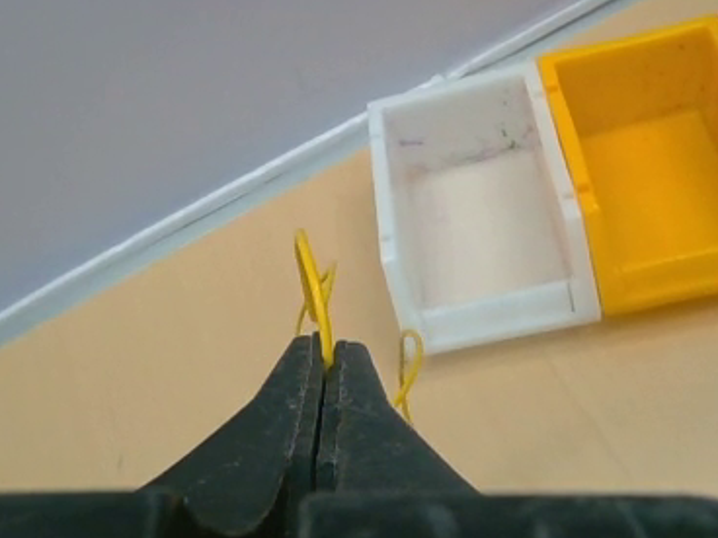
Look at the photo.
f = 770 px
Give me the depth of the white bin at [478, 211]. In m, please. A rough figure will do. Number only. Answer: 0.56
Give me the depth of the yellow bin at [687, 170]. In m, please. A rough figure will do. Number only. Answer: 0.52
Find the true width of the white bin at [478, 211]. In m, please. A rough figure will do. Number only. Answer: 0.12
